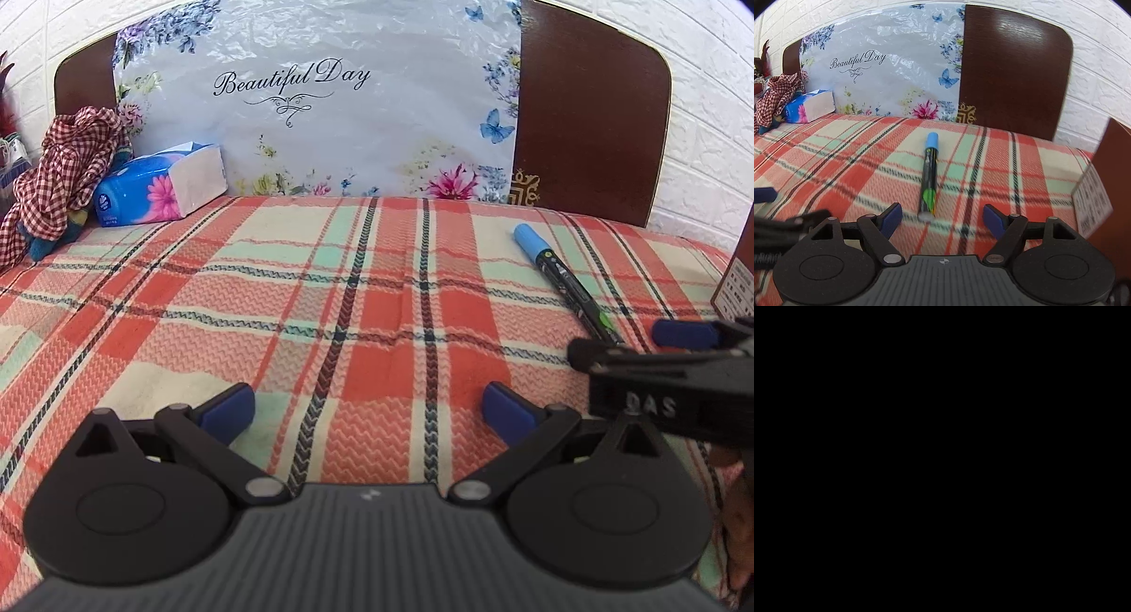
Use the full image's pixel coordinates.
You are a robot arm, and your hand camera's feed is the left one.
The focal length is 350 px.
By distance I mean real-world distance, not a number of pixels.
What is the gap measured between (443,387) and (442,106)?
28.6 cm

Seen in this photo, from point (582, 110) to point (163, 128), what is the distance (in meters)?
0.482

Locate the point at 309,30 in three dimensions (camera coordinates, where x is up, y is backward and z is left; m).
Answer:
(0.276, -0.271, 0.059)

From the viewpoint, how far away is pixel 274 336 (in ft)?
0.577

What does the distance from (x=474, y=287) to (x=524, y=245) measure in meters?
0.074

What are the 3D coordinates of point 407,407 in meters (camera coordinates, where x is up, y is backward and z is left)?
(-0.043, -0.143, -0.016)

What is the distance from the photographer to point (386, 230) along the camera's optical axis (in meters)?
0.275

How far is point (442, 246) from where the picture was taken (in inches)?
9.94

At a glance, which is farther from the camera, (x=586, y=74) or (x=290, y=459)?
(x=586, y=74)

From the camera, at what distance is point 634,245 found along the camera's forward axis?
27.6 cm

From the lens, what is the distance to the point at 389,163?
0.349m

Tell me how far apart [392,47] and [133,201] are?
0.302m

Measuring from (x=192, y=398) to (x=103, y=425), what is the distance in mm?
72

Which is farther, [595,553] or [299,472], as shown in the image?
[299,472]

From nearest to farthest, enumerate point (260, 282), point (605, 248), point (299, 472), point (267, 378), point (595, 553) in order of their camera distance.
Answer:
point (595, 553), point (299, 472), point (267, 378), point (260, 282), point (605, 248)

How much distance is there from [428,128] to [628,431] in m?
0.331

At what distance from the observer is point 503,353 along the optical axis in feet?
0.557

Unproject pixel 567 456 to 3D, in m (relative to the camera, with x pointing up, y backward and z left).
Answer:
(-0.042, -0.079, -0.055)

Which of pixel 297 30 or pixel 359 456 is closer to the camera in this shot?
pixel 359 456

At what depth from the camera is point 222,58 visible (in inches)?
11.28

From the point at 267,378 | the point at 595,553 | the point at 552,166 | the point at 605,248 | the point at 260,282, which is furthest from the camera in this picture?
the point at 552,166

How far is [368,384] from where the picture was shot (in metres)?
0.153

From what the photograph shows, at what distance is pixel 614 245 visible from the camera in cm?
27.1
